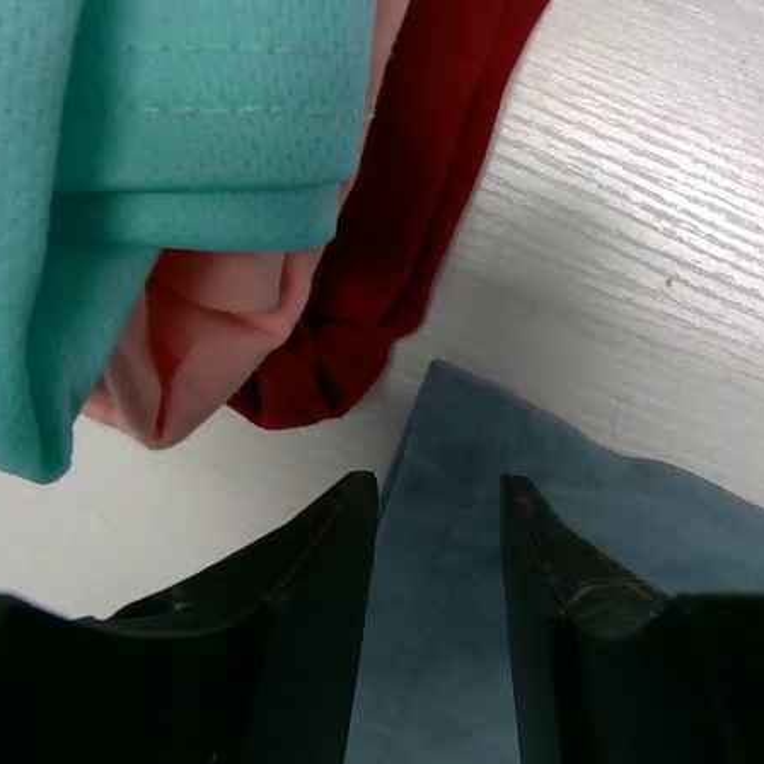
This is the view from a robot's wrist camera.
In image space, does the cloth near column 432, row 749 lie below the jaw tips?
Yes.
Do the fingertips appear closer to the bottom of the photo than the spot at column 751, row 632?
No.
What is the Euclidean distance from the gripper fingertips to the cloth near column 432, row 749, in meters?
It's 0.09 meters.
